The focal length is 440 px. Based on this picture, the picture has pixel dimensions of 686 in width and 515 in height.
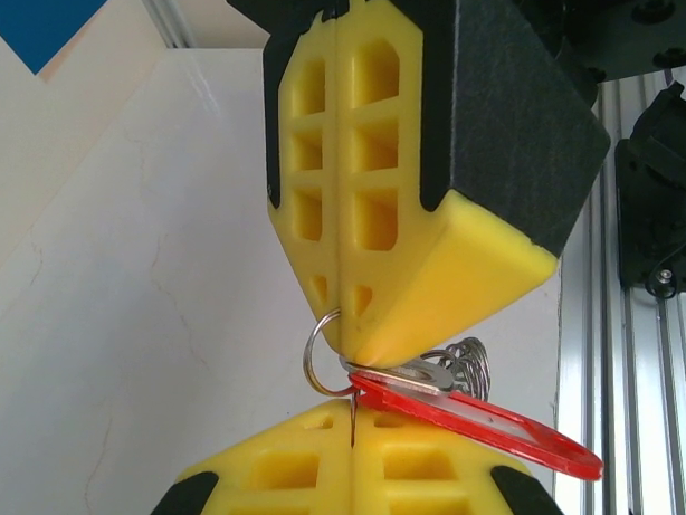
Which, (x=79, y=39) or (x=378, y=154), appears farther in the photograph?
(x=79, y=39)

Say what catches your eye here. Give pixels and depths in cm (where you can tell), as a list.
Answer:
- thin wire (353,408)
- red key (482,431): 7.7 cm
- small ring (316,351)

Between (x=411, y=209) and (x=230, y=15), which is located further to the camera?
(x=230, y=15)

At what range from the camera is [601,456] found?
1.184ft

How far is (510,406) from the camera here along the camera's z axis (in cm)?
39.3

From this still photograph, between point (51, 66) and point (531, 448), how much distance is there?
78.0 cm

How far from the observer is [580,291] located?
441mm

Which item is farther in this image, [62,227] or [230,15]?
[230,15]

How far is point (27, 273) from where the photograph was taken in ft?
1.923

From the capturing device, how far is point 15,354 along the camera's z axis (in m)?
0.519

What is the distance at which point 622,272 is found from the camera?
435 millimetres

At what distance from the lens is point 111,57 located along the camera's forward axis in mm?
724

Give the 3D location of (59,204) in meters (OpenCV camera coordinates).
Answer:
(-0.418, -0.078, 0.648)

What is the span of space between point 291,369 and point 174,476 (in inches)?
5.72

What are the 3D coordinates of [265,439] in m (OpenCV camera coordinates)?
(-0.013, 0.031, 0.074)

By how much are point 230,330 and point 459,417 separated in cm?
43.6

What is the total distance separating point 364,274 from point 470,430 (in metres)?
0.033

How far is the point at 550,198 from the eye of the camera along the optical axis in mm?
76
